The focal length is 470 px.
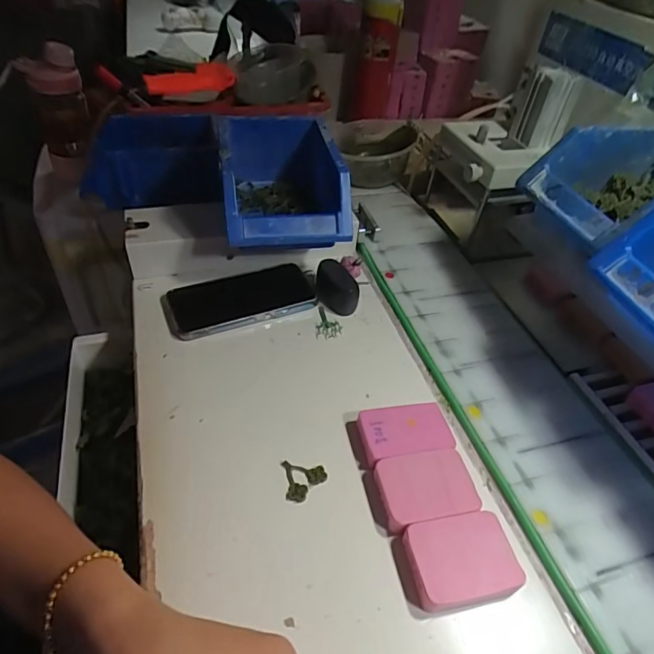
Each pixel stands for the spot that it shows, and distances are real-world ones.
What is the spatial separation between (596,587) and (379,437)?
172 mm

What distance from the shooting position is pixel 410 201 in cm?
65.8

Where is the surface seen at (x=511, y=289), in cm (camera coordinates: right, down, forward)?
(20.9, -4.3, 53.4)

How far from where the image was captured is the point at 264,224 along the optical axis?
0.451 metres

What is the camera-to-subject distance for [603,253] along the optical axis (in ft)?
1.131

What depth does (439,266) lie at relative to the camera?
549mm

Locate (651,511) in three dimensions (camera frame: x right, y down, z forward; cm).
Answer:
(24.2, 13.8, 35.1)

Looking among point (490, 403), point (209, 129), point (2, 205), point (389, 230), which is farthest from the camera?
point (2, 205)

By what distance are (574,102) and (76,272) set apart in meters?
0.762

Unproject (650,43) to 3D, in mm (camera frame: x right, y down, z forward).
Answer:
(327, -287, 474)

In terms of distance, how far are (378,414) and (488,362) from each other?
0.438ft

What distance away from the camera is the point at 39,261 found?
1476 millimetres

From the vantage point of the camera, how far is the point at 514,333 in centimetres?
48.6

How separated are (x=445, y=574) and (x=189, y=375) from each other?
10.24 inches

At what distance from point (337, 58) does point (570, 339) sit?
63.0 cm

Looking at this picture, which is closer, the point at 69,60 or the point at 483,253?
the point at 483,253

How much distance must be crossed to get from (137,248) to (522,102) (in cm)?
46.4

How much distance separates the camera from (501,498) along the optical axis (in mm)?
358

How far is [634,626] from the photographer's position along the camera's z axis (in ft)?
0.973

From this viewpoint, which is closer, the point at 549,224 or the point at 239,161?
the point at 549,224

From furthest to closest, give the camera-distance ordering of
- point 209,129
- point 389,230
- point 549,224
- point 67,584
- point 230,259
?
point 209,129 → point 389,230 → point 230,259 → point 549,224 → point 67,584

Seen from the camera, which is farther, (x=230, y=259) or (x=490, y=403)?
(x=230, y=259)

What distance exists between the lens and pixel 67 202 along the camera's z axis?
0.721 meters
